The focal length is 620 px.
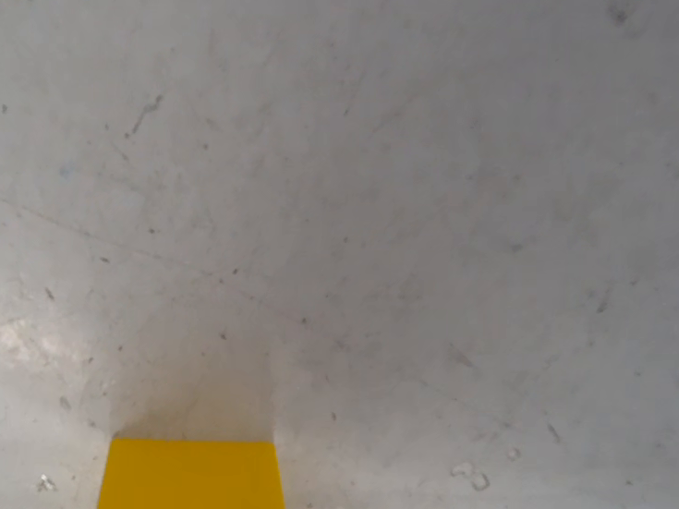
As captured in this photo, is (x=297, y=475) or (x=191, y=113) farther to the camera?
(x=297, y=475)

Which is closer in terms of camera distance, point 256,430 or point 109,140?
point 109,140

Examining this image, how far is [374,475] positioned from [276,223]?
5.3 centimetres

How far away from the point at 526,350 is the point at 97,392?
0.258 ft

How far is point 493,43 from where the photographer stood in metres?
0.104

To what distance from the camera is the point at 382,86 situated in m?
0.102

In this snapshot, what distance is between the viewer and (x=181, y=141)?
9.8 cm

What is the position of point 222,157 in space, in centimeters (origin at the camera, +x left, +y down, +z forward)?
(1.9, -1.4, 10.0)

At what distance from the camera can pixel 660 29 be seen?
0.109 meters

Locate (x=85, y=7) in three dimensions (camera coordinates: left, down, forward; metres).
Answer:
(0.038, -0.034, 0.088)

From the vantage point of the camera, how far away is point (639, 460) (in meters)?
0.136

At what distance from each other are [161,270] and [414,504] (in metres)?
0.069

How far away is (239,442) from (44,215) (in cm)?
5.4

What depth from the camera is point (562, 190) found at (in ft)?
0.375

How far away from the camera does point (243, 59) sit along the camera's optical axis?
0.315ft

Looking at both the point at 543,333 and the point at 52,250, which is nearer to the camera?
the point at 52,250

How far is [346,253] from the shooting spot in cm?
11.0

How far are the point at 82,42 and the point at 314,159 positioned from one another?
4.0 centimetres

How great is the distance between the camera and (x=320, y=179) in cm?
10.5

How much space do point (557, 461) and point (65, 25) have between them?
11.6 centimetres

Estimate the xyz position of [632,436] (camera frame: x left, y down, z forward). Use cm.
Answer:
(-5.4, 3.3, 13.4)
